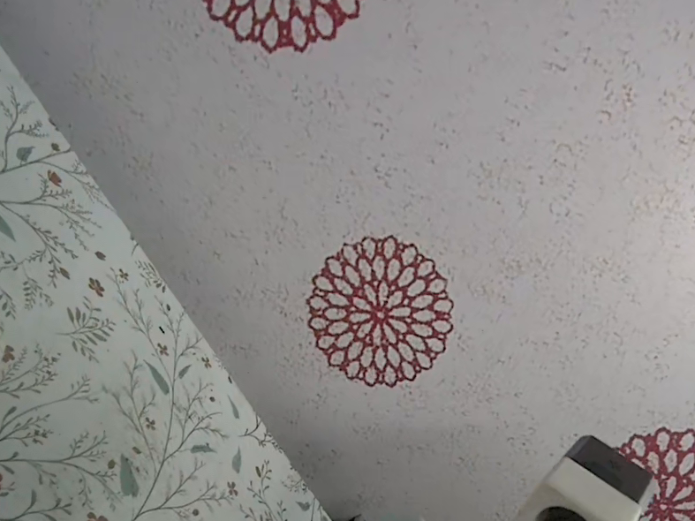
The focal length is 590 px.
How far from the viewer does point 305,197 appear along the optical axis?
66.8 centimetres

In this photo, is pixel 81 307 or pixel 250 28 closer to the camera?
pixel 81 307

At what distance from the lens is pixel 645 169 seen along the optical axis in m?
0.601

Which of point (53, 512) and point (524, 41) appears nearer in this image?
point (53, 512)

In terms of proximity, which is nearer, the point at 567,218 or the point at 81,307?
the point at 81,307

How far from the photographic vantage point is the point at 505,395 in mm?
678

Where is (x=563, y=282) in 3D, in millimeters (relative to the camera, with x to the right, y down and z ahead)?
(238, 24, 638)

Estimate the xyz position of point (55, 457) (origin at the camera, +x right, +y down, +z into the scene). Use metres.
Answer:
(-0.190, 0.124, 0.397)

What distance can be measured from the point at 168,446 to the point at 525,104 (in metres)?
0.452

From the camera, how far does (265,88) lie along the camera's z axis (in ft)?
2.139

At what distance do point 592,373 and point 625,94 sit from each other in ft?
0.926

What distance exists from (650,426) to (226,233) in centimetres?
53.5

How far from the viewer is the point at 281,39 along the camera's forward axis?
63.9cm

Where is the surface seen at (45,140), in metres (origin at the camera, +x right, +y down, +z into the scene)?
(-0.268, -0.095, 0.587)

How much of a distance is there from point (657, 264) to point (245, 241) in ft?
1.485

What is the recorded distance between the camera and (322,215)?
0.670 meters

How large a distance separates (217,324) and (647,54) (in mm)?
528

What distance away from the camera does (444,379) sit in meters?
0.686

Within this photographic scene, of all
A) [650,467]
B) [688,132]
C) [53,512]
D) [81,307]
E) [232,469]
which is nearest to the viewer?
[53,512]

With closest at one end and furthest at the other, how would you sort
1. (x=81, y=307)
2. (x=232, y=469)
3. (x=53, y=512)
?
(x=53, y=512), (x=81, y=307), (x=232, y=469)

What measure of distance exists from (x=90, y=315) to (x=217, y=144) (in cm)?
24.1

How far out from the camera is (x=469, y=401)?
68.8cm

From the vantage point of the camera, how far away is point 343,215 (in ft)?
2.184
